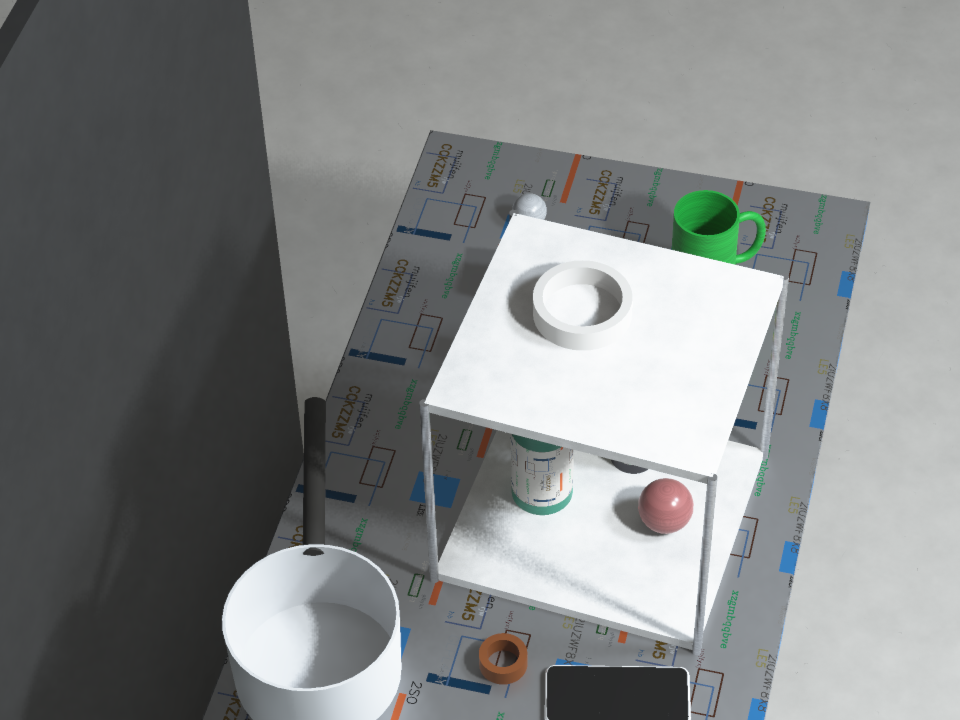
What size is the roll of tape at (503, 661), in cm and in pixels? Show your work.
Physical size ≈ 5.2 cm
Edge pixels: (503, 633), (503, 684)
Size in pixels = 684 - 633 = 51 px
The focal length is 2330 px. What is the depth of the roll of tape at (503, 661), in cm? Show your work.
Distance = focal length * physical size / size in pixels = 2330 * 5.2 / 51 = 237.6 cm
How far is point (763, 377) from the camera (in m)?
2.540
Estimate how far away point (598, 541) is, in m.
2.384
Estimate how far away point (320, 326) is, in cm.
362.0
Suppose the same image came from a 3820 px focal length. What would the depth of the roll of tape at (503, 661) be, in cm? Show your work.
Distance = focal length * physical size / size in pixels = 3820 * 5.2 / 51 = 389.5 cm
